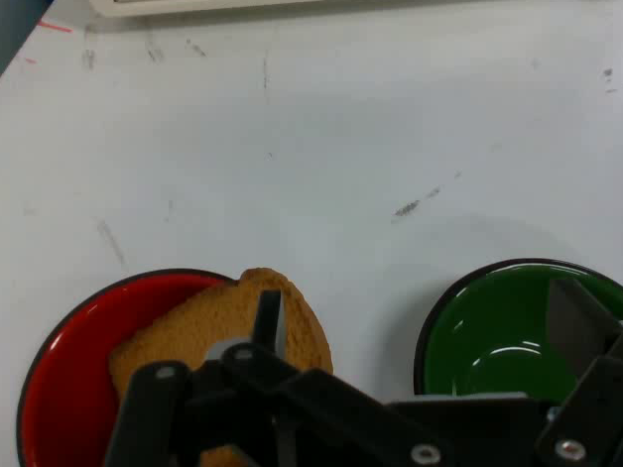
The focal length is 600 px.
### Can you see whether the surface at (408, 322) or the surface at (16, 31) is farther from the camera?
The surface at (16, 31).

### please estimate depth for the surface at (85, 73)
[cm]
53.0 centimeters.

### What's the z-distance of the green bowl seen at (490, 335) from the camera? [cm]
40.1 centimeters.

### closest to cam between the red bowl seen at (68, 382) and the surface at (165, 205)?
The red bowl seen at (68, 382).

